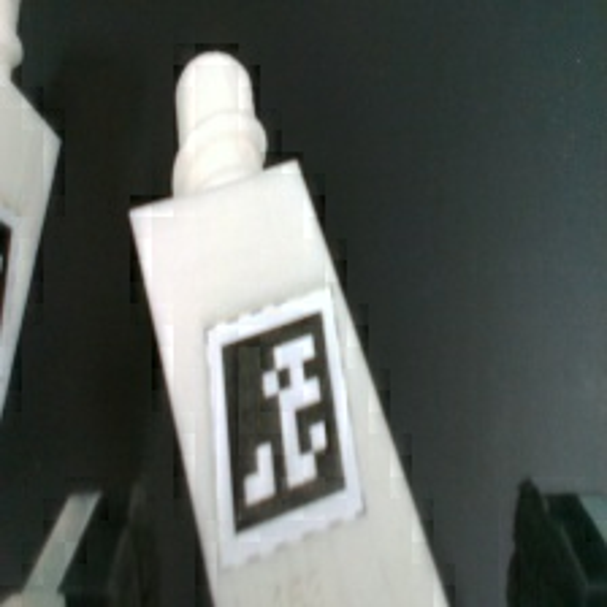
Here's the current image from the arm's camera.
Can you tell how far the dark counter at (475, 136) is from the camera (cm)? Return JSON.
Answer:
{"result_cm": 13.9}
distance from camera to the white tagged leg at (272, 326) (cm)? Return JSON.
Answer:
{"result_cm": 8.2}
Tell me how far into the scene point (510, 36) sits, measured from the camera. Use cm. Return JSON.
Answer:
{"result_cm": 15.0}
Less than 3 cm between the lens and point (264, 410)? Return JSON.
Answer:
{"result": false}
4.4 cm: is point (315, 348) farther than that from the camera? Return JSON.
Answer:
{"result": true}
